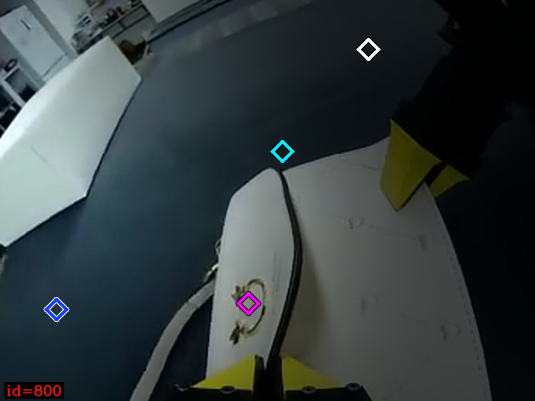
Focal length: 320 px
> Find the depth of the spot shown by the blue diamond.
0.316 meters
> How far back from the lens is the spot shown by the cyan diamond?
0.321 meters
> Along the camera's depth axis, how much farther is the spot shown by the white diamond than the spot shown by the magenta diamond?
0.242 meters
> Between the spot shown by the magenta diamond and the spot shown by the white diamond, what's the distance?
0.391 meters
